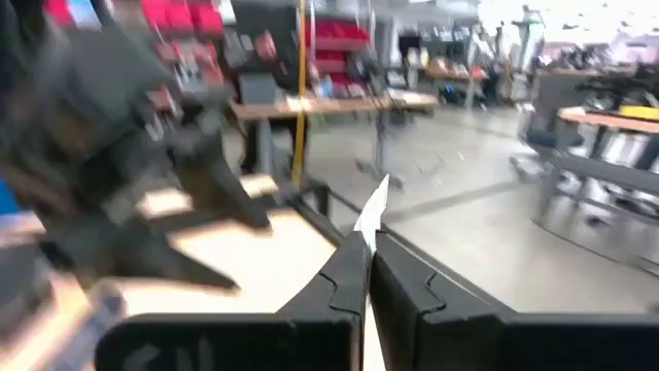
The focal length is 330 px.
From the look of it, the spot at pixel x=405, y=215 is 2.5 metres from the camera.
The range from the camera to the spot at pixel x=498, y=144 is 4.5 metres.
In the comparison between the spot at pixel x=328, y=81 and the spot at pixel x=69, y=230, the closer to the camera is the spot at pixel x=69, y=230.
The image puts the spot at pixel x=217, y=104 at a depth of 0.2 metres.
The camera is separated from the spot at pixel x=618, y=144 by 2.5 metres.
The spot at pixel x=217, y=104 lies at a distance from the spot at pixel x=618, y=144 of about 3.2 metres.
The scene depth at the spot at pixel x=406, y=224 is 2.4 metres.
